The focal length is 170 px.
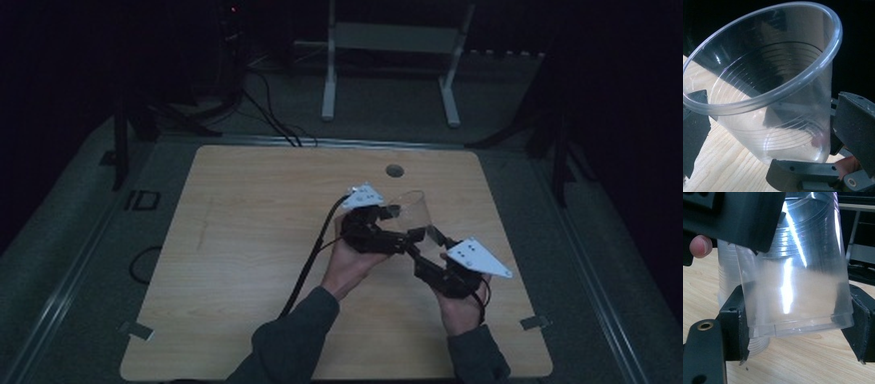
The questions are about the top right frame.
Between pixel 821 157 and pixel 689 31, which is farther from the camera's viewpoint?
pixel 689 31

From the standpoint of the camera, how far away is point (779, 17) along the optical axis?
82mm

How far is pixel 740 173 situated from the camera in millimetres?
271

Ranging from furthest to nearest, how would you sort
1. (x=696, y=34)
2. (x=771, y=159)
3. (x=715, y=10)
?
(x=696, y=34)
(x=715, y=10)
(x=771, y=159)

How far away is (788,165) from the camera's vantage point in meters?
0.102

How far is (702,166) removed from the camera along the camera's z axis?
0.249m

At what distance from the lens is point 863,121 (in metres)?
0.083

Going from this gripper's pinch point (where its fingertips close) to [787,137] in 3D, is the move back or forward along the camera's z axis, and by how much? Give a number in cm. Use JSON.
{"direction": "back", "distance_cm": 2.9}

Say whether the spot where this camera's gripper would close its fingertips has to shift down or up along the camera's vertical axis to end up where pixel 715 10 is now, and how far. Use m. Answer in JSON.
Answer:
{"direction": "up", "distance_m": 0.575}

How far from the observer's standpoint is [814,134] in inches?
3.72

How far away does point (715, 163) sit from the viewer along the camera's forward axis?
0.262 meters

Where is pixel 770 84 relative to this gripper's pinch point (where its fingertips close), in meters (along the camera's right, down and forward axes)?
(-0.001, -0.015, 0.012)

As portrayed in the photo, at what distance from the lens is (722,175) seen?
25.4 centimetres

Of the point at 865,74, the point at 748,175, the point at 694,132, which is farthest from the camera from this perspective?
the point at 865,74

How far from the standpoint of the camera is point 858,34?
33.45 inches

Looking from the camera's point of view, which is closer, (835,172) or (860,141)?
(860,141)

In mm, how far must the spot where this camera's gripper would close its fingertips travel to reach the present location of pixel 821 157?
47

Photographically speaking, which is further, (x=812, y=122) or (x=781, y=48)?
(x=781, y=48)

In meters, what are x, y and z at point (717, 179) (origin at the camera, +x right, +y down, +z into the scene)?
(-0.090, 0.124, 0.245)

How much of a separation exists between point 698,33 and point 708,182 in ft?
4.148

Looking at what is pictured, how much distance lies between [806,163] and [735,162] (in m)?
0.209

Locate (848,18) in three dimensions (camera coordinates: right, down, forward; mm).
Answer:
(314, -356, 845)

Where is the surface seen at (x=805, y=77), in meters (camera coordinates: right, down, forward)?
(0.007, -0.005, 0.052)

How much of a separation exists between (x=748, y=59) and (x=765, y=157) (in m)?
0.058

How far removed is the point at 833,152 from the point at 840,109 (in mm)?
93

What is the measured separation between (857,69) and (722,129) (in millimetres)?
780
